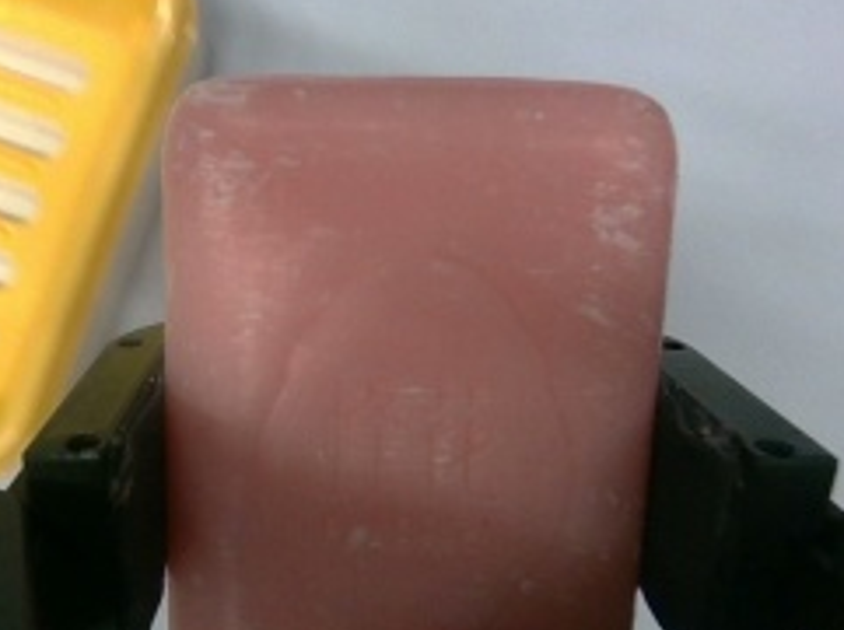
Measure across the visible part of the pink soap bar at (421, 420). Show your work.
Actual size ≈ 4.4 cm
Edges: (169, 420), (649, 420)
Apparent size = 649 - 169 = 480 px
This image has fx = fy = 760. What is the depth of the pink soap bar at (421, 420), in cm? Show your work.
Distance = focal length × actual size / apparent size = 760 × 4.4 / 480 = 7.0 cm
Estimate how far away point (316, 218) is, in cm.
6.5
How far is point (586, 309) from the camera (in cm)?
6.6
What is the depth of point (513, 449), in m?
0.068
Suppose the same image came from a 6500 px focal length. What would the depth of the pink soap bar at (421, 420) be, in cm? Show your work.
Distance = focal length × actual size / apparent size = 6500 × 4.4 / 480 = 59.6 cm
